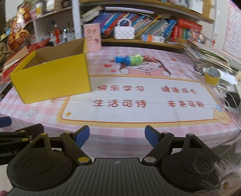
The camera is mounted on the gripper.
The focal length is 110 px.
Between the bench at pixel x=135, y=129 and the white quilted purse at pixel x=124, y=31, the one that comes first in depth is the bench.
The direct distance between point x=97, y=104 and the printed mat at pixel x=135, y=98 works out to 10.3 centimeters.
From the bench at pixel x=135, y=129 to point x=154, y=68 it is 30.6 centimeters.
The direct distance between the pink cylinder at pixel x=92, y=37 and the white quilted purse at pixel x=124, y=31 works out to 21.4 centimeters.
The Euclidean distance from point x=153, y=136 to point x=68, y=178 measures 8.6 centimeters.
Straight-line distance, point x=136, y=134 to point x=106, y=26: 70.0 centimeters.
